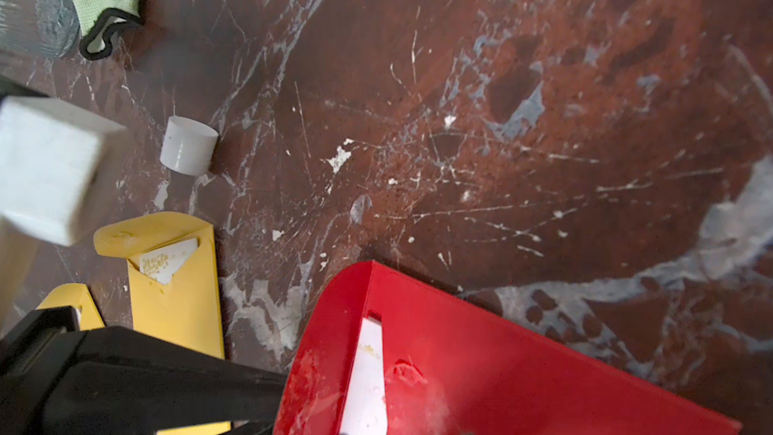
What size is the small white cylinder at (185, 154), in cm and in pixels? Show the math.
Real span ≈ 2.7 cm
Opposite edges: (180, 173), (195, 121)
Span in pixels = sqrt((195 - 180)^2 + (173 - 121)^2) = 54 px
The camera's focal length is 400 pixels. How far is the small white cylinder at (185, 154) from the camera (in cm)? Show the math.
Distance from the camera = focal length * real span / span in pixels = 400 * 2.7 / 54 = 20.0 cm
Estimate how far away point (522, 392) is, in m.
0.118
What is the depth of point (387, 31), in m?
0.154
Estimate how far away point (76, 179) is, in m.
0.098
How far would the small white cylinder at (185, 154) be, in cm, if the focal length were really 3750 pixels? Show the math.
Distance from the camera = focal length * real span / span in pixels = 3750 * 2.7 / 54 = 187.5 cm
